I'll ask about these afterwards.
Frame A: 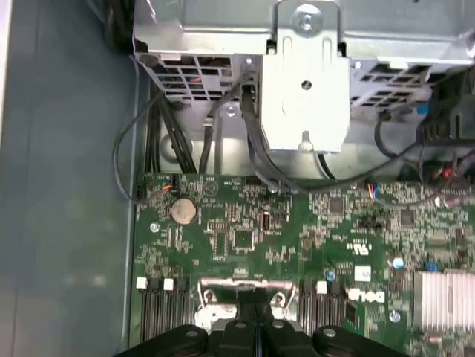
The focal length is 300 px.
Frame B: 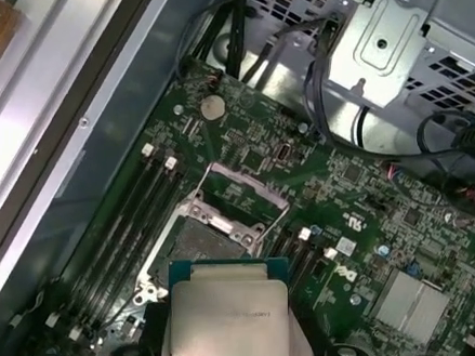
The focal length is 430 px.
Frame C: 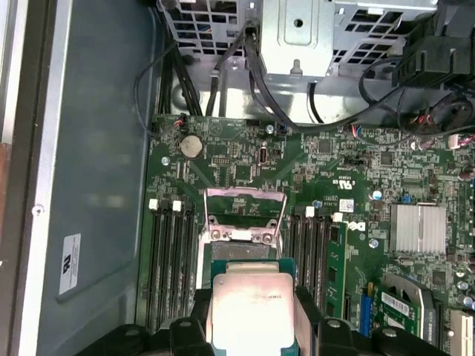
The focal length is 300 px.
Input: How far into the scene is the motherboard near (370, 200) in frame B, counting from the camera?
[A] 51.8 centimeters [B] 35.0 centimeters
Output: B
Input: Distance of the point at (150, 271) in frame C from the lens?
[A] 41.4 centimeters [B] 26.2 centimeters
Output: B
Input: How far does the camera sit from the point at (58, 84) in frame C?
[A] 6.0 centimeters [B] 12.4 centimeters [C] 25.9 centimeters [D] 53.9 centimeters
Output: B
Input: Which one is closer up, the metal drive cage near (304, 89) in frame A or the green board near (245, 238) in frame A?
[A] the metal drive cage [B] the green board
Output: A
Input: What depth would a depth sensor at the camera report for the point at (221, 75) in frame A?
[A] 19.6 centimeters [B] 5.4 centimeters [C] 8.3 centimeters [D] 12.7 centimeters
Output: A
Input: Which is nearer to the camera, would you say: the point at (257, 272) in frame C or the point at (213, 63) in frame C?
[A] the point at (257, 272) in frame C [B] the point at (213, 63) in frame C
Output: A
